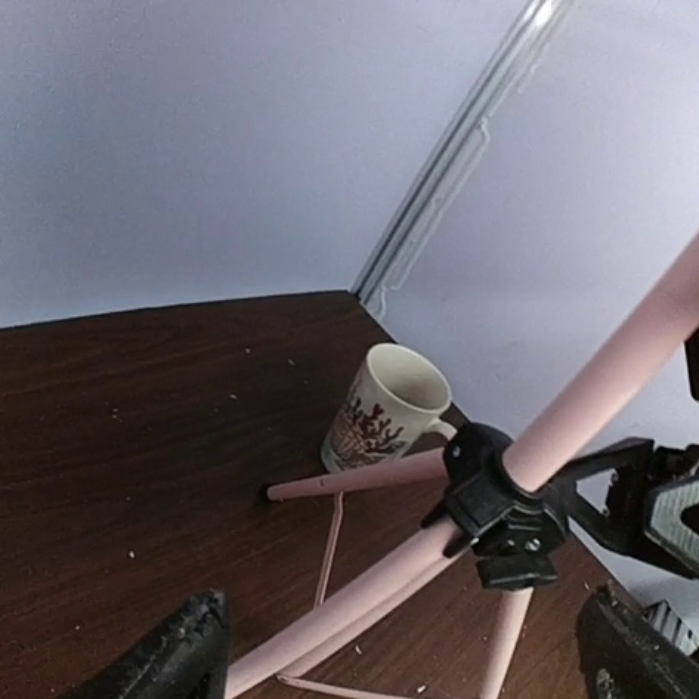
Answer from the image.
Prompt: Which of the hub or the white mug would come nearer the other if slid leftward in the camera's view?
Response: The hub.

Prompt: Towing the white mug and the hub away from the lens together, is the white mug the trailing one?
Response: No.

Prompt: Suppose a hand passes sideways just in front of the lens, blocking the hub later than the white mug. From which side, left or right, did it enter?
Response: Left.

